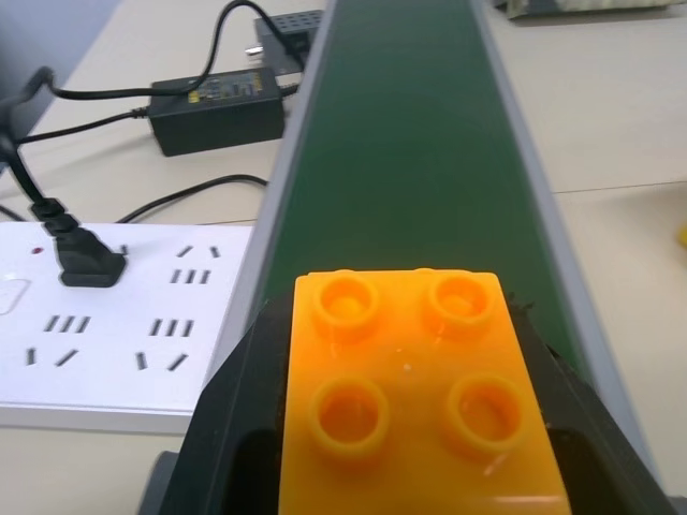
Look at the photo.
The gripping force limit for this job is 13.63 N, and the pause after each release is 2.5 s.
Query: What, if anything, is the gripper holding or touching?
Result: A yellow-orange toy block
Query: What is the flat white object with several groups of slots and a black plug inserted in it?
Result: It is a power strip.
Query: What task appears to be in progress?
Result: Picking up or placing an object
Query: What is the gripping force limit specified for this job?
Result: 13.63 N
Query: Which has the lower depth value, the block @ (x=414, y=402) or the white power strip @ (x=96, y=322)?
Result: block
Query: Quick one: depth of the point at (x=434, y=468) in millimetres? No need to be exact. Just the number.
Result: 56
